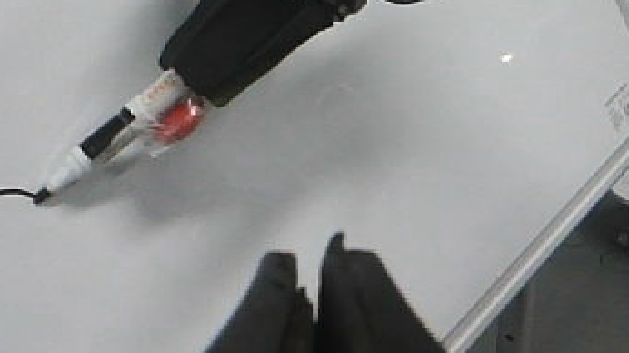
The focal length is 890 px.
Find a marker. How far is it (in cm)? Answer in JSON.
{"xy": [168, 90], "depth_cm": 41.5}
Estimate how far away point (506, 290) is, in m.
0.625
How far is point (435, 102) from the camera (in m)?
0.591
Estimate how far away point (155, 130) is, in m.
0.418
